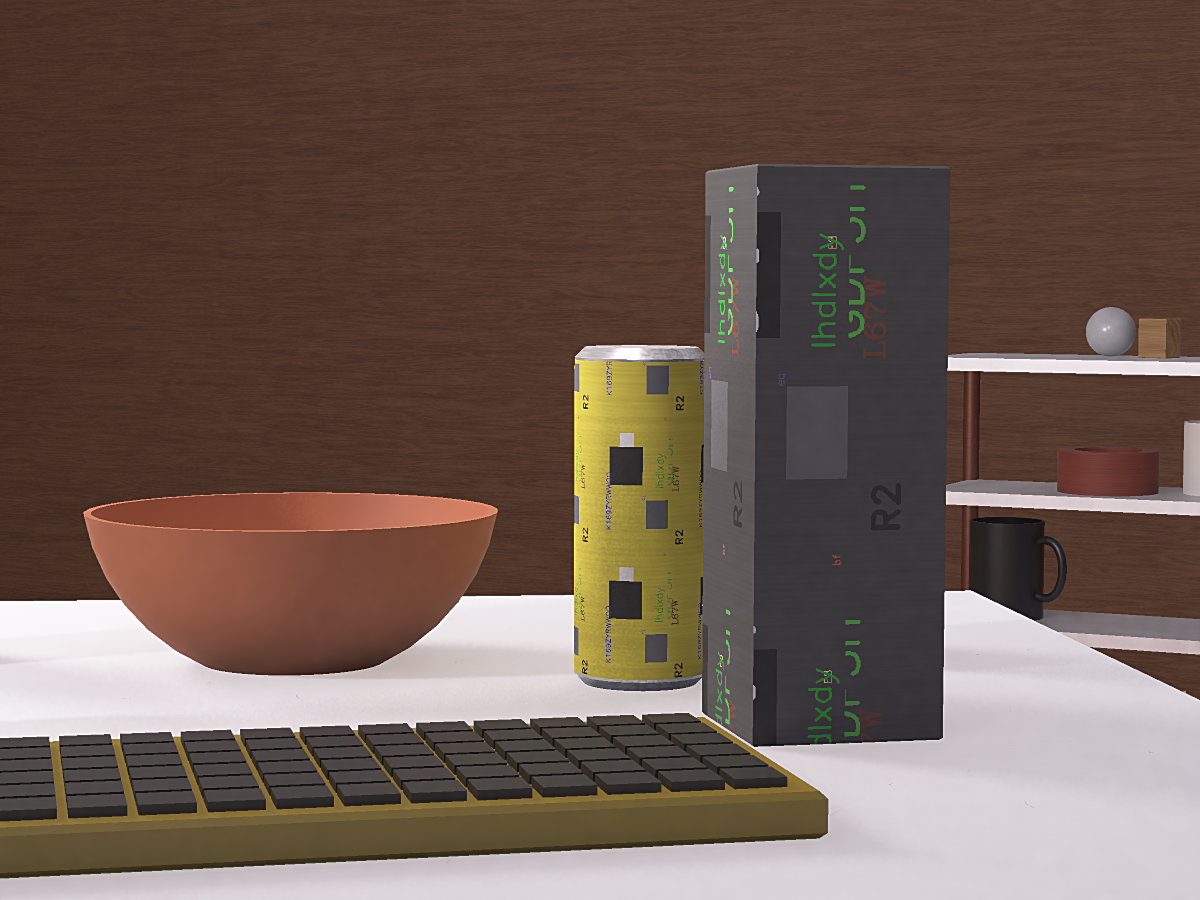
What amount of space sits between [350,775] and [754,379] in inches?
8.53

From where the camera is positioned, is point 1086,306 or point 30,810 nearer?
point 30,810

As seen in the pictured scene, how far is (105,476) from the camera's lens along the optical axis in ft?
17.581

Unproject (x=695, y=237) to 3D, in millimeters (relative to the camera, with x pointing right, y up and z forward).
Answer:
(176, 392, 4746)

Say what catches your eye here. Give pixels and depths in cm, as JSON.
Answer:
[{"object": "can", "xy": [638, 516], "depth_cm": 99.7}, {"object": "keyboard", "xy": [388, 793], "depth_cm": 72.6}]

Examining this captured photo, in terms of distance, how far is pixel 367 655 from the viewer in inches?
40.97

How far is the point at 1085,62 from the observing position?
4411mm

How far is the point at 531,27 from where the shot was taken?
486.6cm

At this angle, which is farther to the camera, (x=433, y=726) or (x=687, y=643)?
(x=687, y=643)

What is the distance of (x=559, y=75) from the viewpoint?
4.846 metres

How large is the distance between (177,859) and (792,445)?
281 millimetres

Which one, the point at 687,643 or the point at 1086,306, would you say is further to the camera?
the point at 1086,306

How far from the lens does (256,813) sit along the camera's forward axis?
71.3 centimetres

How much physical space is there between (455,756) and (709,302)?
23.0 centimetres

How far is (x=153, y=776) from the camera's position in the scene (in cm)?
74.9

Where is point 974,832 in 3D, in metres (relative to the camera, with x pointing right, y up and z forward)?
(0.110, -0.113, 0.756)

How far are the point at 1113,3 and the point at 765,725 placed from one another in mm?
3690

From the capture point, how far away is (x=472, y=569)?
1057 millimetres
